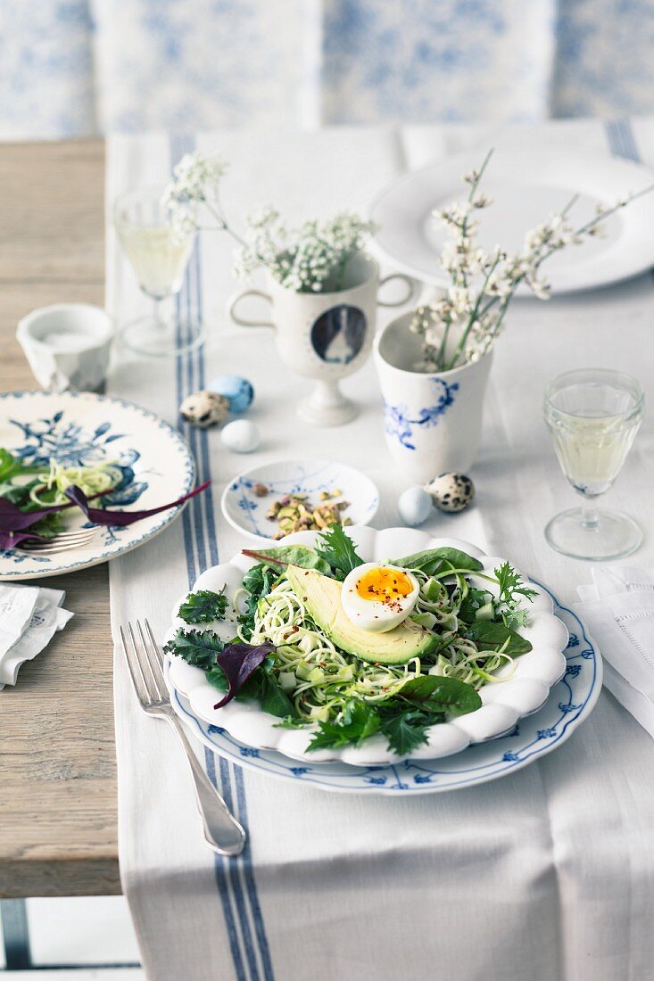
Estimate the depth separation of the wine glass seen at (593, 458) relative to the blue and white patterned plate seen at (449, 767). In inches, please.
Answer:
~7.8 inches
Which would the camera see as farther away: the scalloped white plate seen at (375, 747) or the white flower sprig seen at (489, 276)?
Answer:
The white flower sprig
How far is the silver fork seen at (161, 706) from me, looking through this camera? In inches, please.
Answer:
~41.5 inches
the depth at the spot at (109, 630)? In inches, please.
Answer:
~44.9 inches
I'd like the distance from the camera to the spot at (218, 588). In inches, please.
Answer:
~42.9 inches
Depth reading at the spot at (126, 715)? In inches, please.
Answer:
~41.8 inches
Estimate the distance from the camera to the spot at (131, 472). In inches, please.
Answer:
~50.4 inches
